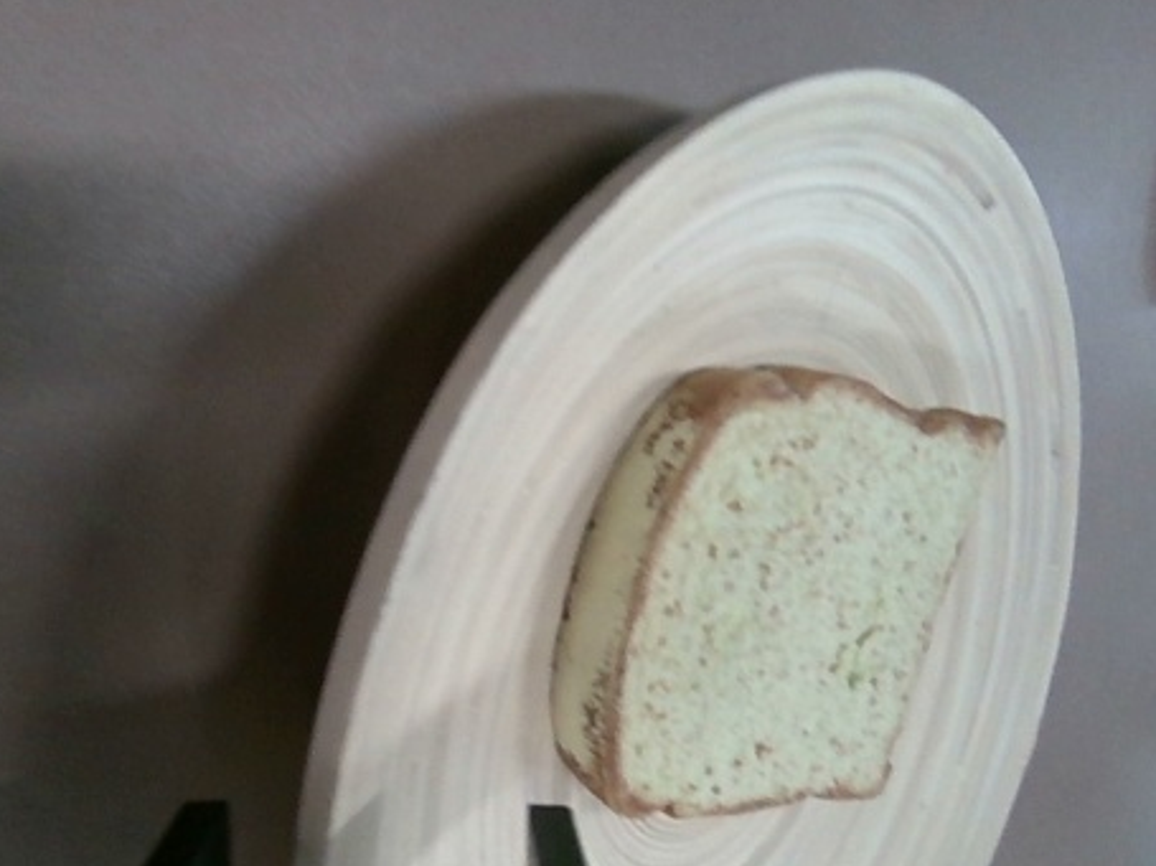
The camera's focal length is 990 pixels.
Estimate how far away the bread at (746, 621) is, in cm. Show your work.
Real size ≈ 11.0 cm
Endpoints: (682, 814), (830, 373)
Apparent size = √((830 − 682)² + (814 − 373)²) = 465 px
Distance from the camera = focal length × real size / apparent size = 990 × 11.0 / 465 = 23.4 cm
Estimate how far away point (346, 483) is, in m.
0.193
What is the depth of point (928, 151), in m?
0.229
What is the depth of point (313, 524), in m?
0.190
